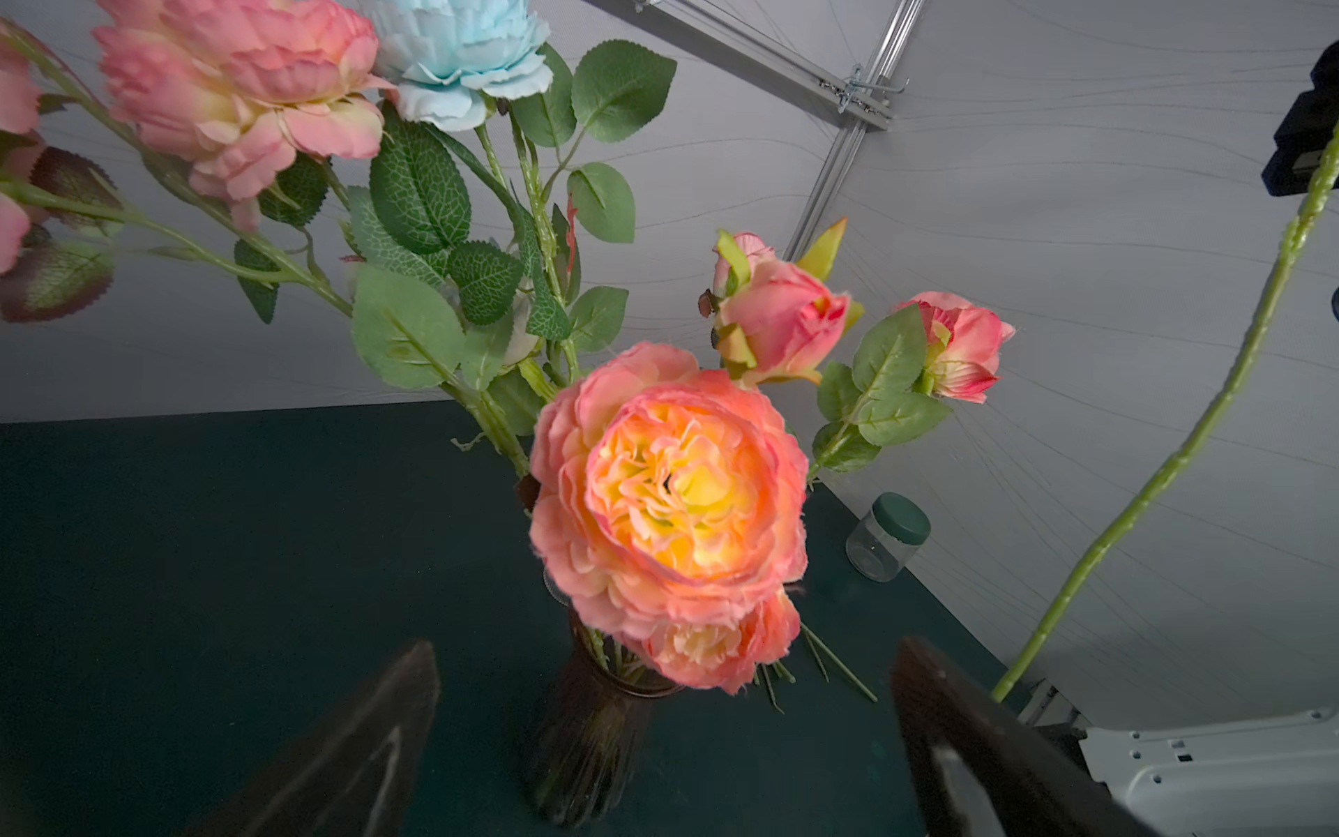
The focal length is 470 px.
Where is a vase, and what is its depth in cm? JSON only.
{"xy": [583, 745], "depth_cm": 33.4}
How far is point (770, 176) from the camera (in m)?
0.833
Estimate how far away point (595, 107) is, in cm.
20.4
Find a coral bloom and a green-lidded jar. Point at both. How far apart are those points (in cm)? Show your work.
Coral bloom: at (667, 460), depth: about 12.8 cm
Green-lidded jar: at (886, 538), depth: about 69.2 cm
Offset in the image plane: about 37.0 cm
Depth offset = 69.2 - 12.8 = 56.4 cm
Straight-line distance = sqrt(offset in the image plane^2 + depth offset^2) = sqrt(37.0^2 + 56.4^2) = 67.5 cm
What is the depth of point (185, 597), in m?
0.419
